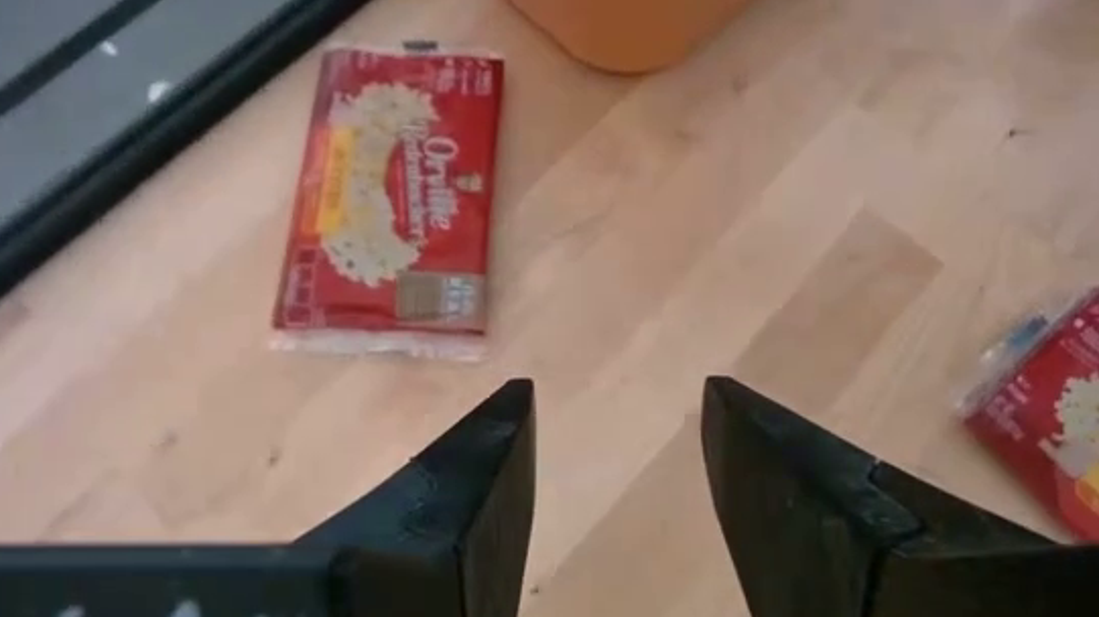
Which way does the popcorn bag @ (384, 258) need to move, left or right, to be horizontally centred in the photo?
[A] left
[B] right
B
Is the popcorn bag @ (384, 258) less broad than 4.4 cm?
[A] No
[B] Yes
A
